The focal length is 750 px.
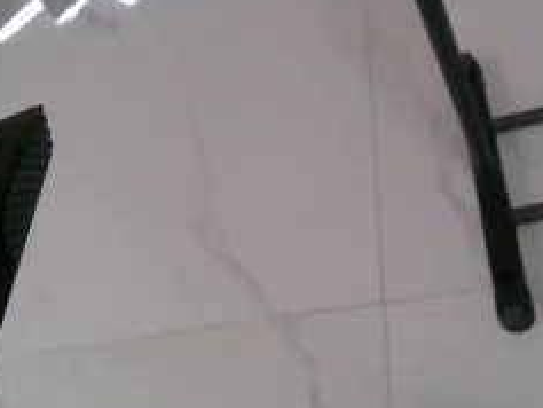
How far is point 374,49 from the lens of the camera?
115.9 cm

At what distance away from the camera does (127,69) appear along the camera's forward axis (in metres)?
1.35

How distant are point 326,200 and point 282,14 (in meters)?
0.40

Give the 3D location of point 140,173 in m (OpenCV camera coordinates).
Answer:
(-0.210, -0.051, 1.208)

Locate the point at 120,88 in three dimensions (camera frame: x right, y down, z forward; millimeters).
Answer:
(-272, -210, 1334)

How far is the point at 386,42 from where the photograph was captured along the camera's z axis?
45.55 inches

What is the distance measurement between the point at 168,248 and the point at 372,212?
31.0cm

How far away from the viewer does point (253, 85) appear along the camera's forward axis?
121.2cm

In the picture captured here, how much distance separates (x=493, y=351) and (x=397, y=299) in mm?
132

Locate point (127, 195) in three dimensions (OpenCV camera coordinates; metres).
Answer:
(-0.229, -0.014, 1.193)

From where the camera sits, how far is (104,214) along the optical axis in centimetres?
119.2

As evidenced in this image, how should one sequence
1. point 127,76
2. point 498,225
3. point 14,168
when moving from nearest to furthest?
1. point 14,168
2. point 498,225
3. point 127,76

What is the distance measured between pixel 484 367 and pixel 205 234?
1.440 feet

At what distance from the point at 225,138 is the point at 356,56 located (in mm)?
243

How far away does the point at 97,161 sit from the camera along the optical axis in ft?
4.13

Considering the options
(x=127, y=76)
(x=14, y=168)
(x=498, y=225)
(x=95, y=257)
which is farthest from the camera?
(x=127, y=76)

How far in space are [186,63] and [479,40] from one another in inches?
19.80

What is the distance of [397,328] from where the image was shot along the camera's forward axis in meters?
0.91

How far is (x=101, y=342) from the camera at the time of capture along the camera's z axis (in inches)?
42.01

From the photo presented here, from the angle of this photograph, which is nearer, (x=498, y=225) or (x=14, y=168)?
(x=14, y=168)

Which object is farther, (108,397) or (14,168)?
(108,397)

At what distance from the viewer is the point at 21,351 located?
110.4 cm

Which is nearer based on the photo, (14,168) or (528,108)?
(14,168)
